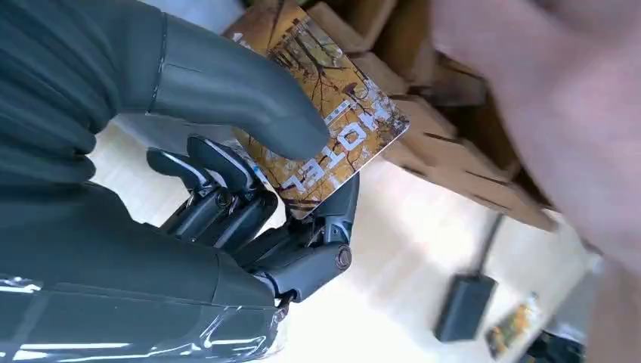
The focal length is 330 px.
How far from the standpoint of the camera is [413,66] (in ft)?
0.491

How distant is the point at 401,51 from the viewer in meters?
0.156

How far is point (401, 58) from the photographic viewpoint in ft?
0.510

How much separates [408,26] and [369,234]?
22.5 cm

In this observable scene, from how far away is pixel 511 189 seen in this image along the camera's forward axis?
15.0 centimetres

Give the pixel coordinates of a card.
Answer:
[325,113]

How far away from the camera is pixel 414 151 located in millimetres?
222

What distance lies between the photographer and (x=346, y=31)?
15.0 cm

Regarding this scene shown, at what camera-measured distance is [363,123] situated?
12.5cm

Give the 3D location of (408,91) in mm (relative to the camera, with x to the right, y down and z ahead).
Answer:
(41, -44, 153)

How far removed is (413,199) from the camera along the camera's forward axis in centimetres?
35.7

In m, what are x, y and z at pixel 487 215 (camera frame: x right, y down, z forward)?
(0.215, 0.041, 0.421)
